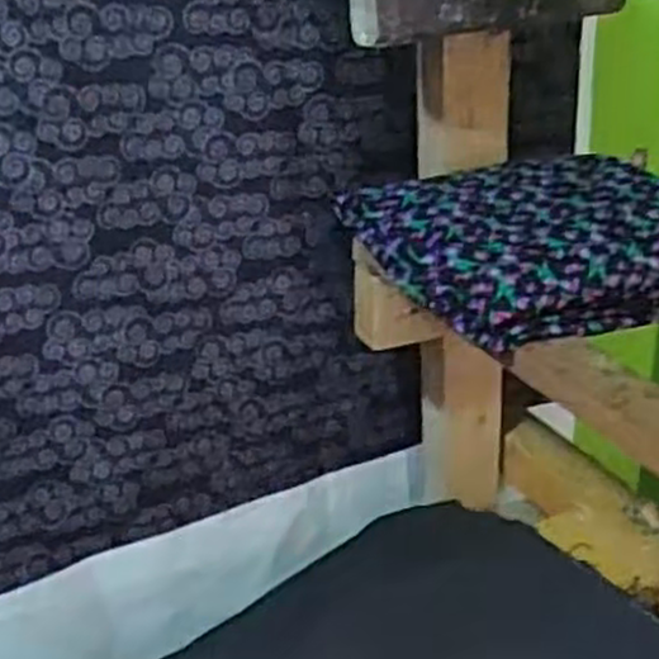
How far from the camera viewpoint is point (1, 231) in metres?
0.676

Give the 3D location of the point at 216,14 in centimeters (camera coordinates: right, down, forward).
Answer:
(-7.7, -21.3, 69.1)

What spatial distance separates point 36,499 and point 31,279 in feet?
0.573

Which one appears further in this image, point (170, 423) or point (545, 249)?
point (170, 423)

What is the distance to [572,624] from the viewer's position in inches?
25.82

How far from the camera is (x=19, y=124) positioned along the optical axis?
657 millimetres

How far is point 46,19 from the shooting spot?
2.113 ft

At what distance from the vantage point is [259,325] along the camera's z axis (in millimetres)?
798

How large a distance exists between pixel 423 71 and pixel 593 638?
16.05 inches

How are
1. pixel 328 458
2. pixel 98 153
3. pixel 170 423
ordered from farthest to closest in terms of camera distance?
pixel 328 458, pixel 170 423, pixel 98 153

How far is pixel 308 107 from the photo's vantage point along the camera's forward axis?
2.450 feet

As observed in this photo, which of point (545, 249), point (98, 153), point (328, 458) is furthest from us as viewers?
point (328, 458)

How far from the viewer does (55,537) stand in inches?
30.55

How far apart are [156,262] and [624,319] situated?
33.5cm

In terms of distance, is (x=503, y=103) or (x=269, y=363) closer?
(x=503, y=103)

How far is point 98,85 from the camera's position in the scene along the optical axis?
674mm

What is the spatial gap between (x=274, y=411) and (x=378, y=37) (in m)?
0.330

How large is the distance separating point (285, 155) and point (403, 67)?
4.63 inches

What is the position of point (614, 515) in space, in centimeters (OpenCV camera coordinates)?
(22.0, 14.4, 76.1)

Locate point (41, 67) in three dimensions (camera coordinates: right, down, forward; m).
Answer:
(-0.184, -0.167, 0.651)

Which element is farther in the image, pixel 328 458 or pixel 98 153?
pixel 328 458

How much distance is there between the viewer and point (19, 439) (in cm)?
73.2

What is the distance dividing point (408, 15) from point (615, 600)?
16.01 inches
